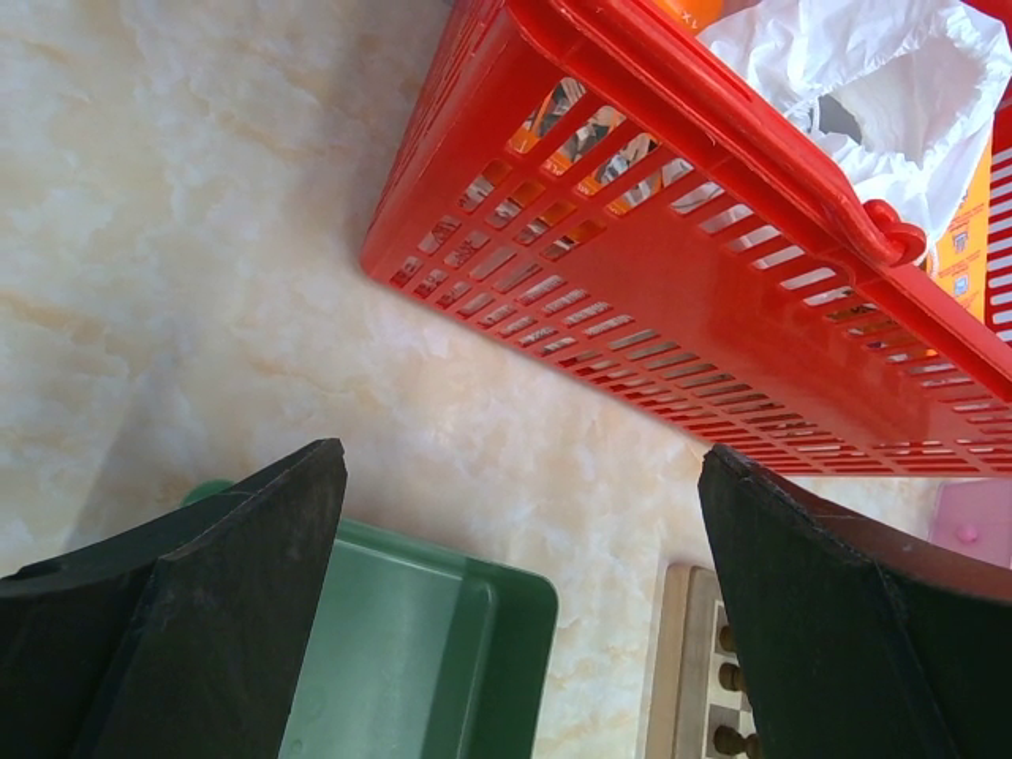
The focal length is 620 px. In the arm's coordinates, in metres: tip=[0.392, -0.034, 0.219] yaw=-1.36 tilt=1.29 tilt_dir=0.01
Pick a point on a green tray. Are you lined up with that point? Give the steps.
Green tray: at (427, 663)
Where the gripper would land if it went straight down: (298, 535)
Error right in the image ~ 0.075 m
Error up in the image ~ -0.061 m
Image right, in the arm's axes = (cos(yaw), sin(yaw)) = (cos(-1.36), sin(-1.36)) = (0.209, -0.978)
Image up, in the arm's axes = (-sin(yaw), cos(yaw)) = (0.978, 0.209)
Move = error right * image right + error up * image up = 0.075 * (0.209, -0.978) + (-0.061) * (0.978, 0.209) = (-0.044, -0.086) m
Goal = tip + move = (0.392, -0.034) + (-0.044, -0.086) = (0.348, -0.120) m
Length of the move = sqrt((-0.044)**2 + (-0.086)**2) = 0.097 m
Lined up (within 0.02 m)? 0.097 >= 0.02, so no
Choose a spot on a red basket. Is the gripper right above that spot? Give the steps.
Red basket: at (802, 348)
Where the gripper would land if it went straight down: (298, 535)
Error right in the image ~ 0.186 m
Error up in the image ~ 0.084 m
Image right, in the arm's axes = (cos(yaw), sin(yaw)) = (cos(-1.36), sin(-1.36)) = (0.209, -0.978)
Image up, in the arm's axes = (-sin(yaw), cos(yaw)) = (0.978, 0.209)
Move = error right * image right + error up * image up = 0.186 * (0.209, -0.978) + 0.084 * (0.978, 0.209) = (0.121, -0.164) m
Goal = tip + move = (0.392, -0.034) + (0.121, -0.164) = (0.513, -0.198) m
Length of the move = sqrt(0.121**2 + (-0.164)**2) = 0.204 m
Lined up (within 0.02 m)? 0.204 >= 0.02, so no
